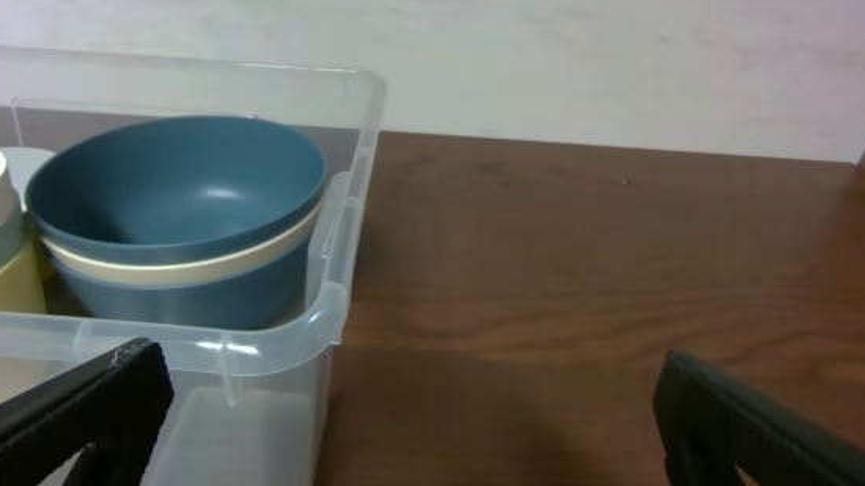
Q: Which way, and how far, should the hand shift sideways to be centered on the blue bowl seen at (176,189)?
[A] 171 mm left [B] 171 mm right
A: A
Q: Which way, and how far, should the hand shift sideways to be centered on the yellow cup seen at (8,290)?
[A] 196 mm left [B] 196 mm right
A: A
Q: Which way, and how far, should the hand shift sideways to be centered on the container seen at (54,98)?
[A] 251 mm right [B] 251 mm left
A: B
Q: How far ahead of your fingertips is the yellow cup seen at (8,290), counting only the way the gripper faces?
[A] 135 mm [B] 67 mm [C] 96 mm [D] 191 mm
A: A
Q: Give me the depth of the blue bowl seen at (176,189).
[A] 702 mm [B] 378 mm
A: B
